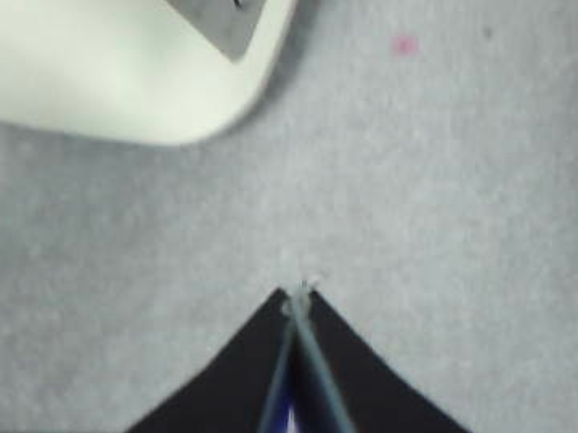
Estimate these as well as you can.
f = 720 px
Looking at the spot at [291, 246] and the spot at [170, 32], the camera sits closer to the spot at [170, 32].
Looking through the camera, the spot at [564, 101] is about 282mm away.
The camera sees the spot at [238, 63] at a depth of 292mm.
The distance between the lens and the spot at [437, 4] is 315mm.
